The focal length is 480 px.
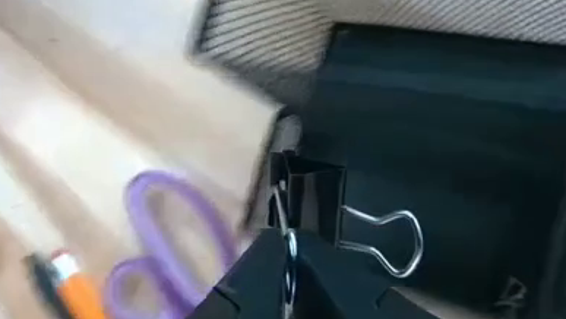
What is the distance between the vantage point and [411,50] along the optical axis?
0.669ft

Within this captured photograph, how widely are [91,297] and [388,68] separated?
7.37 inches

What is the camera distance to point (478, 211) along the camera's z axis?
186mm

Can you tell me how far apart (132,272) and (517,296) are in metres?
0.174

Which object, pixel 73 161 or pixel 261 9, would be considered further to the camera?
pixel 73 161

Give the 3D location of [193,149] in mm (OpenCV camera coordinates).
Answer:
(-46, -5, 241)

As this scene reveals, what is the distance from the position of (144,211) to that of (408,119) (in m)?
0.138

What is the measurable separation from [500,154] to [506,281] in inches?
1.85

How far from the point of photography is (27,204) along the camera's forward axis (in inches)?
10.98

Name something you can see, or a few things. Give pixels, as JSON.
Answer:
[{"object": "small black binder clip", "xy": [315, 207]}]

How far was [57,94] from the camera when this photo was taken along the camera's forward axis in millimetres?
287

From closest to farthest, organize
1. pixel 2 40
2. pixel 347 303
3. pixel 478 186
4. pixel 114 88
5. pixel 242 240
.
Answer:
pixel 347 303
pixel 478 186
pixel 242 240
pixel 114 88
pixel 2 40

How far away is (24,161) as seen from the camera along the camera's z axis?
28.6 cm

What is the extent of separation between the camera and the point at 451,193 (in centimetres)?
19.0

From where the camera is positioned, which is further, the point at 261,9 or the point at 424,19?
the point at 424,19

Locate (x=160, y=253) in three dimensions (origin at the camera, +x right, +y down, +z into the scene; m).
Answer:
(-0.059, 0.045, 0.226)

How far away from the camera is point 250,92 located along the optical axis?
235 mm

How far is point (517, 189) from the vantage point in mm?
182
